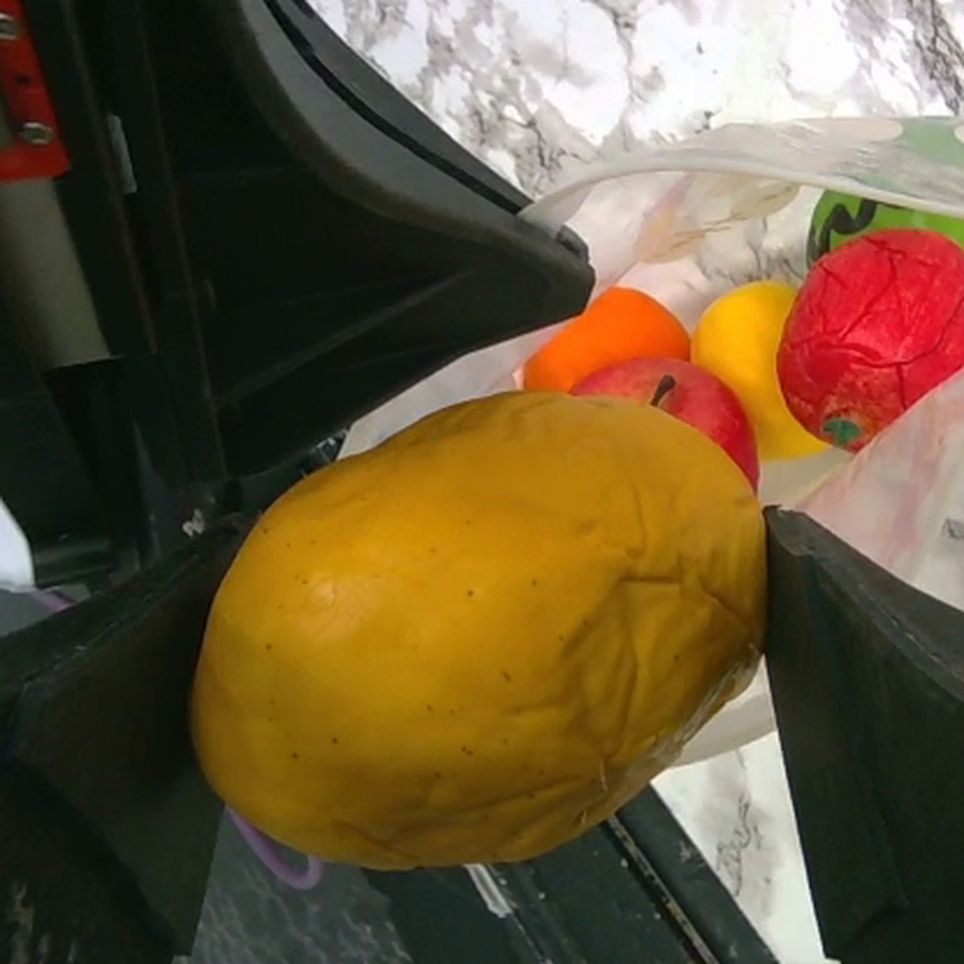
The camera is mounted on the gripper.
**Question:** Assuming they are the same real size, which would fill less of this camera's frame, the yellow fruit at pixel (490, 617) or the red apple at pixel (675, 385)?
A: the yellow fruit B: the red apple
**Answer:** B: the red apple

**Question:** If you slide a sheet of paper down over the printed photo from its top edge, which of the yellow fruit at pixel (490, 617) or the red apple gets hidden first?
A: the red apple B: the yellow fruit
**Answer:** A: the red apple

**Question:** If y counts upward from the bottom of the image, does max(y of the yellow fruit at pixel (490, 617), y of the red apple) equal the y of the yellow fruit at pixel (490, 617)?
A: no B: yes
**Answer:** A: no

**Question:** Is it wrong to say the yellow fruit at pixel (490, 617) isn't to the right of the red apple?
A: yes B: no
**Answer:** B: no

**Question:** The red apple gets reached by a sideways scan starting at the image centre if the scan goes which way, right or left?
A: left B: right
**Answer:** B: right

